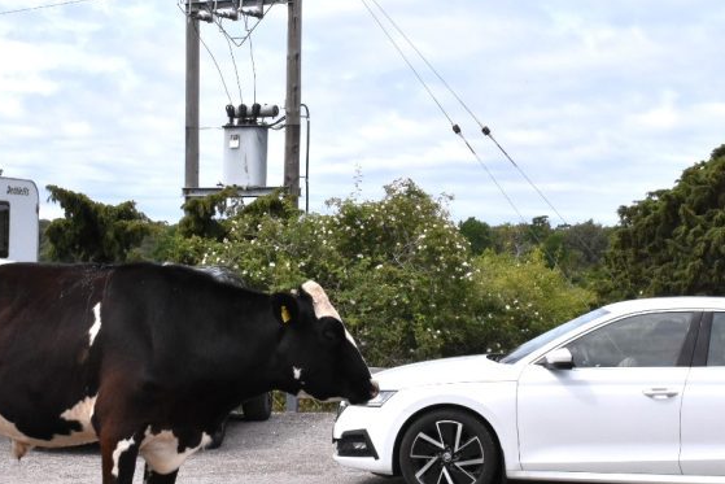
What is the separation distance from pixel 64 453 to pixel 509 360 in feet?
16.8

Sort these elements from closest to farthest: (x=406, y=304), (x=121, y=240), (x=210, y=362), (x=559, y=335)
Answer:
(x=210, y=362), (x=559, y=335), (x=406, y=304), (x=121, y=240)

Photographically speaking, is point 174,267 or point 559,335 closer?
point 174,267

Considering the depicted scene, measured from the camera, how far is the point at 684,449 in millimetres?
10086

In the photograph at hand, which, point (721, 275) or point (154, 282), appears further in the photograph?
point (721, 275)

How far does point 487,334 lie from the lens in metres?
20.9

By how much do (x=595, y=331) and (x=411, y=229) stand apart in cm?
1012

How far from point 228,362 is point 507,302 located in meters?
14.5

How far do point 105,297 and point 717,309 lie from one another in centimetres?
494

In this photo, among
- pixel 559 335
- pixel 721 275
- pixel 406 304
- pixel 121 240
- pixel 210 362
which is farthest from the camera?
pixel 721 275

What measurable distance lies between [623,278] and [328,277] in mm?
26101

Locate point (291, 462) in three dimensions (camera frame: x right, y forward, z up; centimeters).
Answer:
(-65, 1298, -203)

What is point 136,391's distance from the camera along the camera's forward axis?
720 centimetres

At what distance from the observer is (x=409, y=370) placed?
11103 mm

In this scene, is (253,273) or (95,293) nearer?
(95,293)

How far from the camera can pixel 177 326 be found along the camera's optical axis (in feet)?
24.3

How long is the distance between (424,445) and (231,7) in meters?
16.6

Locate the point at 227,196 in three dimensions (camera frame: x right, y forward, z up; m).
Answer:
(-2.29, 24.14, 0.77)

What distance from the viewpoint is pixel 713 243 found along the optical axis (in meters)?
39.1

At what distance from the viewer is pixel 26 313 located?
7.64m

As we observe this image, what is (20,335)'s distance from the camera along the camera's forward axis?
7.57 m

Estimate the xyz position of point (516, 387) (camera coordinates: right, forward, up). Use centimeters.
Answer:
(115, 1042, -108)

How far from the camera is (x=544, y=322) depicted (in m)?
23.1
